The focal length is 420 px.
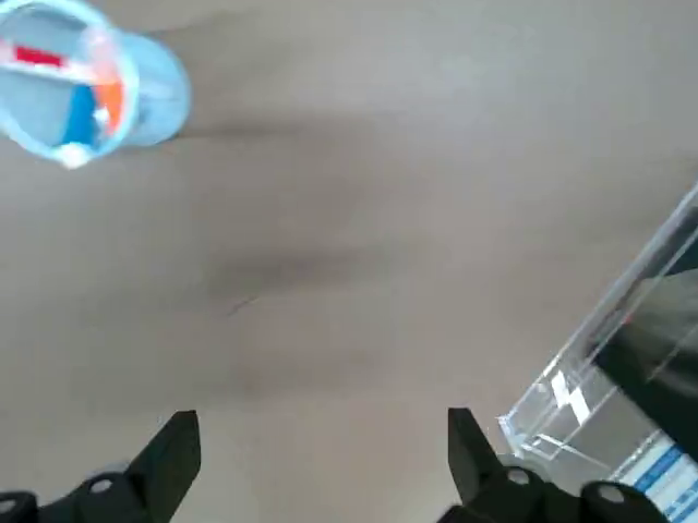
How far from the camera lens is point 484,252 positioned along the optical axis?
377mm

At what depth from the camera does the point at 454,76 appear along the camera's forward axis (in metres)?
0.329

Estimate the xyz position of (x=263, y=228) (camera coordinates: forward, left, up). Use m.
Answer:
(0.374, 0.077, 0.031)

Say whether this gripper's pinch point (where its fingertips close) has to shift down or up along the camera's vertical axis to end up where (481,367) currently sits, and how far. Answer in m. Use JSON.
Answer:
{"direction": "down", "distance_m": 0.049}

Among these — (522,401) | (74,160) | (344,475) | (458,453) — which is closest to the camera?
(458,453)

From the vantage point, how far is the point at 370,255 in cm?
38.0

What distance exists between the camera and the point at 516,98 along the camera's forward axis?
33.4cm

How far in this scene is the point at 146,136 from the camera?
12.41 inches

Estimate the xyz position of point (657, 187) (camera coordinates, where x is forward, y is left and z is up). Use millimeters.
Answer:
(355, -260, 64)

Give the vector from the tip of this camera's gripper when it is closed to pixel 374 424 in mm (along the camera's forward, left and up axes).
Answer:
(287, -34, -115)

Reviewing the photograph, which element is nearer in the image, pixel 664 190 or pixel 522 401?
pixel 664 190

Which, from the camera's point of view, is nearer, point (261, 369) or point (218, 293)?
point (218, 293)

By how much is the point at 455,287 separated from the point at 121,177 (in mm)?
310

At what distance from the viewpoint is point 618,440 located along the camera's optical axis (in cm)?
43.6

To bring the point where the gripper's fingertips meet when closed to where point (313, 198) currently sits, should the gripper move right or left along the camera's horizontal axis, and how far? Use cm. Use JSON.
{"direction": "left", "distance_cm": 2.3}

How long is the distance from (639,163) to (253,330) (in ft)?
1.216

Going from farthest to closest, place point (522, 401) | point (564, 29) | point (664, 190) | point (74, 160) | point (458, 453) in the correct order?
point (522, 401)
point (664, 190)
point (564, 29)
point (74, 160)
point (458, 453)

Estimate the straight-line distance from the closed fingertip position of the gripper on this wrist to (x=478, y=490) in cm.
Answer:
7.3

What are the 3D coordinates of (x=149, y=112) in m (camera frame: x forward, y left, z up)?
(0.288, 0.138, 0.104)

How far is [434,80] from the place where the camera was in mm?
330

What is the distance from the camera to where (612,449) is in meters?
0.440

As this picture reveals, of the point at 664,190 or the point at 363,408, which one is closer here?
the point at 664,190

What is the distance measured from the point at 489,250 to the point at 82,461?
19.36 inches

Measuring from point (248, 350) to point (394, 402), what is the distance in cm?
15.8

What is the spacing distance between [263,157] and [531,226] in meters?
0.239

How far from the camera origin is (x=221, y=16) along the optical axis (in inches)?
12.51

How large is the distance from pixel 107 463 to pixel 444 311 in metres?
0.409
